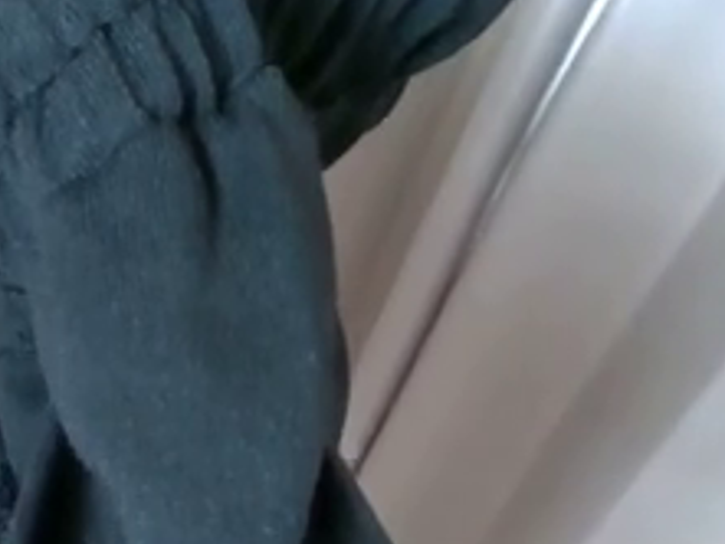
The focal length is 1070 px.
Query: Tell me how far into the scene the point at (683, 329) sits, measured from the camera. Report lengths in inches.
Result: 33.9
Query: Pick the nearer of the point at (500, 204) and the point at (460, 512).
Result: point at (500, 204)
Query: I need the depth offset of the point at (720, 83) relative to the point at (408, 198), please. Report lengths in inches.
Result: -9.5
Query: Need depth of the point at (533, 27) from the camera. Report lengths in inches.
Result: 31.3
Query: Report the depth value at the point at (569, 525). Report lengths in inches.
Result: 39.0
